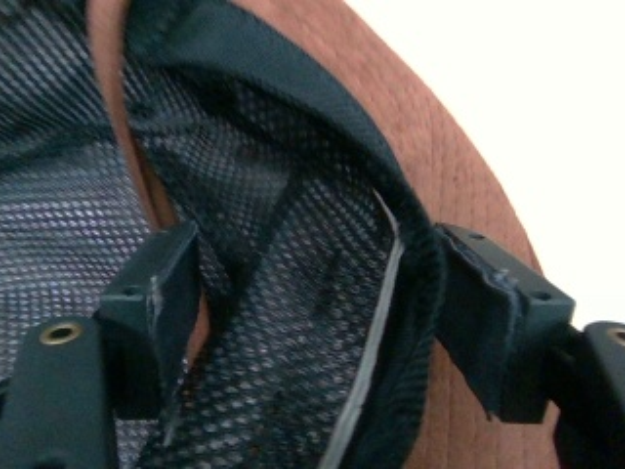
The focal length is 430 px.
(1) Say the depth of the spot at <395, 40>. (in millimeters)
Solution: 222 millimeters.
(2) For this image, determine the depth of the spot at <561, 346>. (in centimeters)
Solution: 7.6 centimeters.
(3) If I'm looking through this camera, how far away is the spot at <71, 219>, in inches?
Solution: 6.1 inches.
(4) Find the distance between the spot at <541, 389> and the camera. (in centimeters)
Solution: 7.8 centimeters.
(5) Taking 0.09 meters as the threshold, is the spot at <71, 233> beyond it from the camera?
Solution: Yes.
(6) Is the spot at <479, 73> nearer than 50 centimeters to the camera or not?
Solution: Yes.
